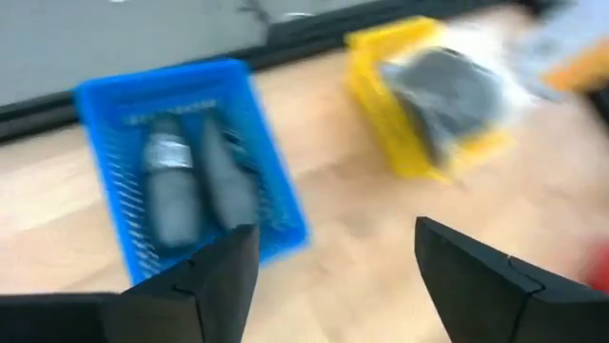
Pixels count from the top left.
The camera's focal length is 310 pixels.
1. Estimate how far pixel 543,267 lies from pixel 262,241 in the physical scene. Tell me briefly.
Close to 32.6 cm.
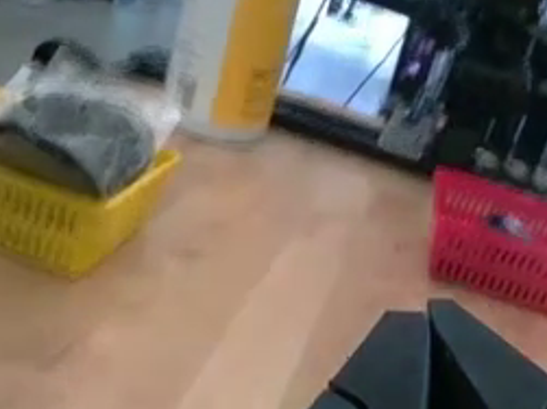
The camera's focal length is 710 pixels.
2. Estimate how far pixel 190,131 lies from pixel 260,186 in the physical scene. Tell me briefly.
Close to 10.8 cm.
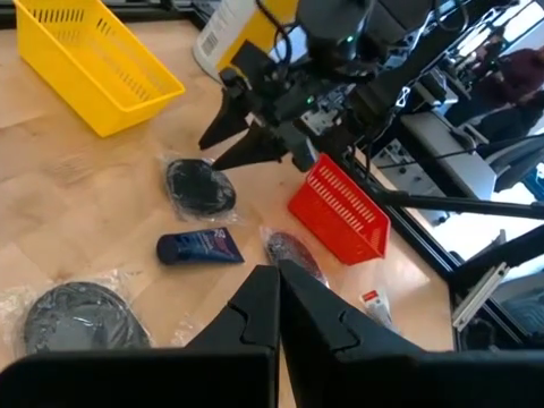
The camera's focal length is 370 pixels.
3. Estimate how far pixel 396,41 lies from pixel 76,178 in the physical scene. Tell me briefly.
Close to 36.4 cm.
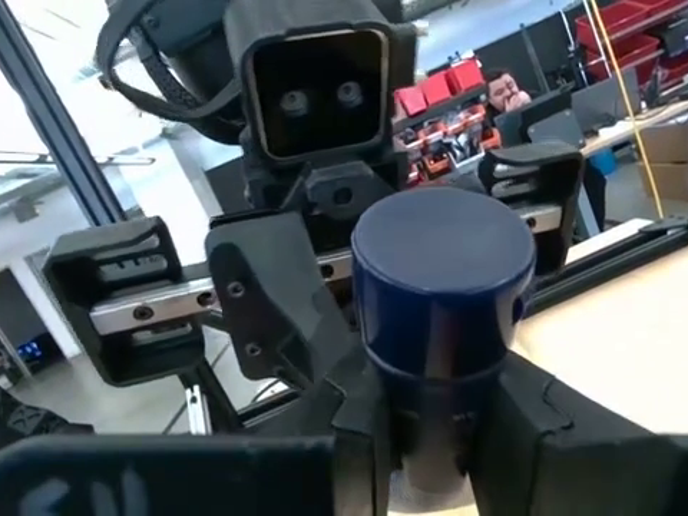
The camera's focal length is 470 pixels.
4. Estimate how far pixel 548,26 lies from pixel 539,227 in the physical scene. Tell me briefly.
Close to 472.8 cm.
